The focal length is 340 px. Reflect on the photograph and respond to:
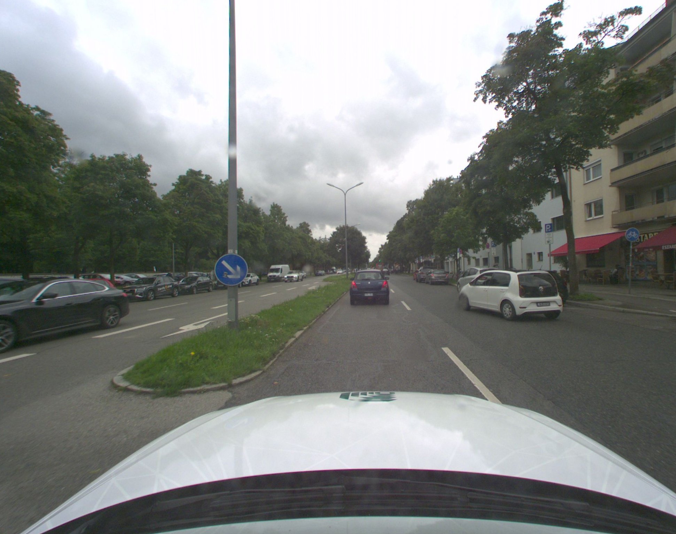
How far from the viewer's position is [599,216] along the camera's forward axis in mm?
22748

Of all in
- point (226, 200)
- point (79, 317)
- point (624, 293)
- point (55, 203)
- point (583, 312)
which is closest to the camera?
point (79, 317)

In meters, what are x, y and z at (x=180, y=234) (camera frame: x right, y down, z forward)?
(-14.09, -2.92, 31.73)

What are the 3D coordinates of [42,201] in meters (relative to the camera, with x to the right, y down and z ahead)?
(-13.17, -2.89, 16.22)

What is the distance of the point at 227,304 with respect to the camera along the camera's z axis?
16.3 m

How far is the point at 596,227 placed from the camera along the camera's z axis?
22.9 metres

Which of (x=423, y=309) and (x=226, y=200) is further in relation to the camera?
(x=226, y=200)

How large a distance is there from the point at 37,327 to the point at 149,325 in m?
2.75

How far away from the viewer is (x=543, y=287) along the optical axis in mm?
8839

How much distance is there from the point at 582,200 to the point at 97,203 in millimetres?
32836

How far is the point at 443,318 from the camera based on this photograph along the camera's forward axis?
32.9ft

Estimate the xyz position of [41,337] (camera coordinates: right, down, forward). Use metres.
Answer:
(-6.58, 1.56, 8.12)

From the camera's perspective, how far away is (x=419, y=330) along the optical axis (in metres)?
8.14

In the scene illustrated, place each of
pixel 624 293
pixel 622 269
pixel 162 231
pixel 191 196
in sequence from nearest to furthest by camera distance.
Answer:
pixel 624 293 → pixel 622 269 → pixel 162 231 → pixel 191 196

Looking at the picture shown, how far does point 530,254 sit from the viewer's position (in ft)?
108

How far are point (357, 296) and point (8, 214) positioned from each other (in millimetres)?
16981

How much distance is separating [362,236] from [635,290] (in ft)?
142

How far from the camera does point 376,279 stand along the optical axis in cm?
1374

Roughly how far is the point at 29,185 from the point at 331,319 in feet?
48.8

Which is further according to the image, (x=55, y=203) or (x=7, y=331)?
(x=55, y=203)

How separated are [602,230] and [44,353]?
28.9 m

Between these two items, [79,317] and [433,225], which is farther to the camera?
[433,225]

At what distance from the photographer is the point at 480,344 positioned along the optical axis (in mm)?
6558
